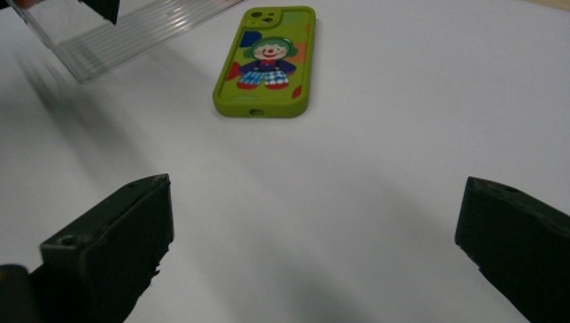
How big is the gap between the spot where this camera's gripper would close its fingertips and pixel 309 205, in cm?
7.0

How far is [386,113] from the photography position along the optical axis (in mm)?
217

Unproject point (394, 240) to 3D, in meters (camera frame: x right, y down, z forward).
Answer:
(0.060, 0.043, 0.161)

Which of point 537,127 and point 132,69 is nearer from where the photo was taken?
point 537,127

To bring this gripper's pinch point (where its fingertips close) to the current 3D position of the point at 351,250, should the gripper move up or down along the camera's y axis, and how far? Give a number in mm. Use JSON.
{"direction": "down", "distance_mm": 42}

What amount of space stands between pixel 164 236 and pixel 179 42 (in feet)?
0.927

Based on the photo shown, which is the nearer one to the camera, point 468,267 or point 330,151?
point 468,267

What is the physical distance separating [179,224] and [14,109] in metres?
0.223

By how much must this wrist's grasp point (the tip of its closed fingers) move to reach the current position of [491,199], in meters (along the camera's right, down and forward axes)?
(0.046, 0.004, -0.036)

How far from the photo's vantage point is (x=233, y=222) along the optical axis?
0.582 feet

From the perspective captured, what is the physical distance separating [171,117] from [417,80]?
203mm

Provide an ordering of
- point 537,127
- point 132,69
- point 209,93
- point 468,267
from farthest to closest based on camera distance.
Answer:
1. point 132,69
2. point 209,93
3. point 537,127
4. point 468,267

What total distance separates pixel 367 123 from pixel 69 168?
22.5 cm

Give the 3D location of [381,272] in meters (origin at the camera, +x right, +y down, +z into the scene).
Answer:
(0.050, 0.058, 0.152)

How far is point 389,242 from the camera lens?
16.0cm

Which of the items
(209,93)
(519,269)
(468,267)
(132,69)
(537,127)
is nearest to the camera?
(519,269)

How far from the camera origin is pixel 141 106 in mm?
252

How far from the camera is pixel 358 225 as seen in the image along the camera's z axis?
16.8 cm

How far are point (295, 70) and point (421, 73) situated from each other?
104 mm

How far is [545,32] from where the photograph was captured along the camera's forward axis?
255mm

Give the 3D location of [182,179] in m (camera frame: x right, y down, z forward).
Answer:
(-0.071, 0.013, 0.201)

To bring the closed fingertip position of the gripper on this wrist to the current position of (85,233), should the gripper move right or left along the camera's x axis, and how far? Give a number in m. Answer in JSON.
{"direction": "left", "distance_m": 0.049}

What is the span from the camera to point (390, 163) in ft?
0.625

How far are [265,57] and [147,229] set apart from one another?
0.705 ft

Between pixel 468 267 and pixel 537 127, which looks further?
pixel 537 127

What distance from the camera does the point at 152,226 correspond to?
75 mm

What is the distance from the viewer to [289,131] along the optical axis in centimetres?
21.7
